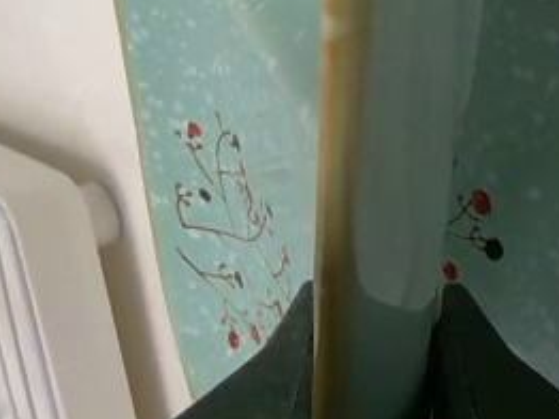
Between point (105, 298) and point (551, 133), the object deeper in the scene is point (105, 298).
Checking point (169, 385) against point (363, 349), the one with less depth is point (363, 349).
Point (485, 225) is at a depth of 20 centimeters.
Measured from the camera, point (449, 340) is 11 centimeters away.
The image puts point (376, 39) at a depth of 8 centimeters.
